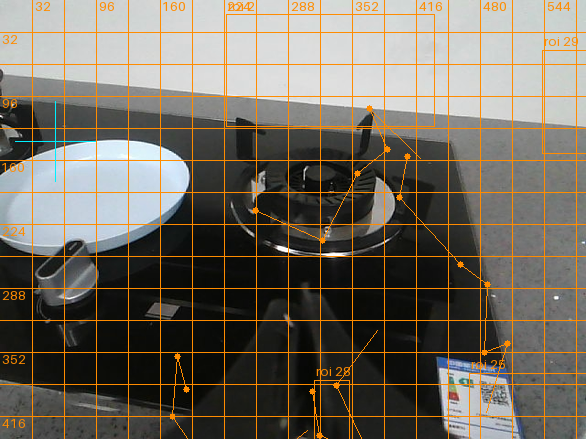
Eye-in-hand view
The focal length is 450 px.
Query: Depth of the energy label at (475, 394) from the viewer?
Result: around 11.4 inches
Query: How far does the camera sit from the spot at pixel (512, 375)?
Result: around 12.2 inches
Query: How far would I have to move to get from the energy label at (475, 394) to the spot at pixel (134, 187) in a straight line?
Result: around 14.0 inches
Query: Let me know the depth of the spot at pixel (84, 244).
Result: around 13.5 inches
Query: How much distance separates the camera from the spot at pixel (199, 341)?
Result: around 12.5 inches
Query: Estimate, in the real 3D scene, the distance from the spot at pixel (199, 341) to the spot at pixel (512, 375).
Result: around 8.5 inches
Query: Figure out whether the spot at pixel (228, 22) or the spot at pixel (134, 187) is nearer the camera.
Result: the spot at pixel (134, 187)
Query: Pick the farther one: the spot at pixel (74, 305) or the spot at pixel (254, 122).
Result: the spot at pixel (254, 122)
